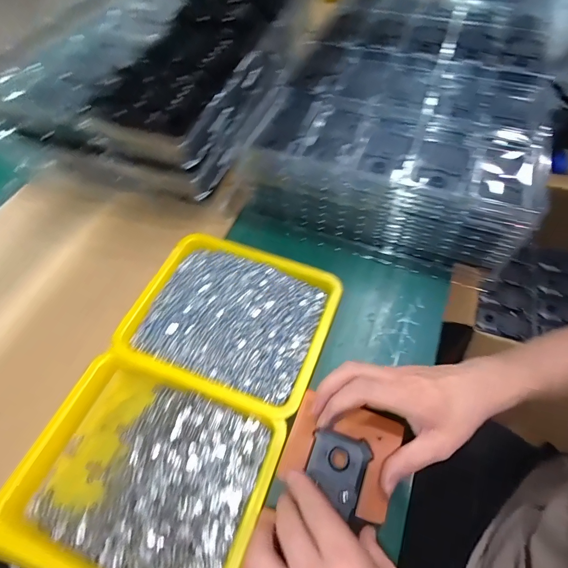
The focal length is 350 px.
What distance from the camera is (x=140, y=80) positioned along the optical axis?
41.5 centimetres

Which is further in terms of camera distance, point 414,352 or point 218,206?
point 218,206

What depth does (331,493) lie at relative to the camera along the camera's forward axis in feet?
1.008

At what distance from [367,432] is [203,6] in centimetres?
63.6

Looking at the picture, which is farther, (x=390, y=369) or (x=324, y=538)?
(x=390, y=369)

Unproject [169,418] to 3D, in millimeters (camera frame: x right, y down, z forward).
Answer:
(-114, 134, 365)

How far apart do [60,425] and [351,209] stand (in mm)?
386

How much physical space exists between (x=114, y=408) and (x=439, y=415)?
319 mm

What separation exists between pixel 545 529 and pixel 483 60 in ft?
1.847

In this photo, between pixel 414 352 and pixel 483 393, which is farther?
pixel 414 352

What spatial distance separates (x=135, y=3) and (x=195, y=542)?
815 millimetres

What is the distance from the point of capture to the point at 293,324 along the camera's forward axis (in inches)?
15.66

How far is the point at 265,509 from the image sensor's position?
1.035ft

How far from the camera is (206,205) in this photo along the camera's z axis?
0.493 metres

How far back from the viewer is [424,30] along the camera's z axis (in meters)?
0.502

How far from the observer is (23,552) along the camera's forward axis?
310 millimetres

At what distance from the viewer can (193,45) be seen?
0.491 metres

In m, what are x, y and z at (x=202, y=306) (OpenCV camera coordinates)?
(-0.094, 0.026, 0.417)

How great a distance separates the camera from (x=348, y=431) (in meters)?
0.336

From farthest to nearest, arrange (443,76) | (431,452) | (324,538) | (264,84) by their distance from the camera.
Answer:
(264,84) > (443,76) > (431,452) > (324,538)

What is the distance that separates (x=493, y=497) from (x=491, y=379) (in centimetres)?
36.6

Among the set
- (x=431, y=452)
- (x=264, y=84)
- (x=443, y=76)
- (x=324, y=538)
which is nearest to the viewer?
(x=324, y=538)

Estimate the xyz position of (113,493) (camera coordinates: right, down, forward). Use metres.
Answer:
(-0.156, 0.193, 0.341)
